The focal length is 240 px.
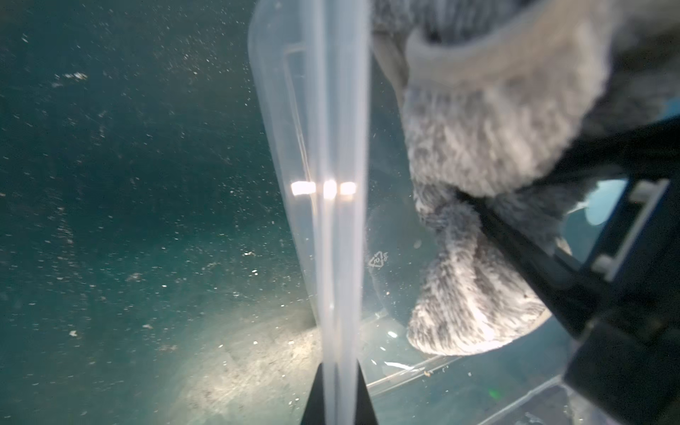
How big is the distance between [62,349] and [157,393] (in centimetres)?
7.3

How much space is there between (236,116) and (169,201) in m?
0.089

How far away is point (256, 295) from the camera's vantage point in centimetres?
21.9

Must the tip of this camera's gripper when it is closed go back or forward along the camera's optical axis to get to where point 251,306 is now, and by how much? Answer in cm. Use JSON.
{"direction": "forward", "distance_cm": 12.2}

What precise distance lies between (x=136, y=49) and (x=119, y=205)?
11.6 centimetres

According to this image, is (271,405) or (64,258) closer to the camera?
(64,258)

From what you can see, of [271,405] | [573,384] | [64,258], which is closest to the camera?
[573,384]

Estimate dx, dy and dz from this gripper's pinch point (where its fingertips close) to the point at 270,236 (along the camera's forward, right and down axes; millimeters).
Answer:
(127, -61, -45)

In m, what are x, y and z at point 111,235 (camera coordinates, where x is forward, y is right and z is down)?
(0.184, -0.173, 0.003)

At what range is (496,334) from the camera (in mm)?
103

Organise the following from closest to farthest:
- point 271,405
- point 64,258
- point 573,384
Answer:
point 573,384 < point 64,258 < point 271,405

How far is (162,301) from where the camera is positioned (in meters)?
0.195

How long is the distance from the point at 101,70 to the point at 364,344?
1.041 feet

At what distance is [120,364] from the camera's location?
186 millimetres

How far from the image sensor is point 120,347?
0.186m

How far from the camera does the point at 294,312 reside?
230mm

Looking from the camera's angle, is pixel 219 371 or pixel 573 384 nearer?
pixel 573 384

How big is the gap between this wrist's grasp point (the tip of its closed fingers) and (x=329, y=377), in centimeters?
15.1

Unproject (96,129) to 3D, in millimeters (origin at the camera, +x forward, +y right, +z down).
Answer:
(181, -182, -73)

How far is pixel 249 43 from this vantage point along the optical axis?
215mm

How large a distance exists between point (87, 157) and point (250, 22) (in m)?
0.170

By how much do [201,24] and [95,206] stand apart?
6.44 inches

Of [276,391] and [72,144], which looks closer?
[72,144]

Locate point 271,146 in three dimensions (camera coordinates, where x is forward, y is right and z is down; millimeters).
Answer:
(222, -60, -73)

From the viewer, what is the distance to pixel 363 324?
252 millimetres

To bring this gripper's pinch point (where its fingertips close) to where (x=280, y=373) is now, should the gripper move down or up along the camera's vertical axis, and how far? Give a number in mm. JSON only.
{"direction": "down", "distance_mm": 75}

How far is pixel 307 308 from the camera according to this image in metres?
0.235
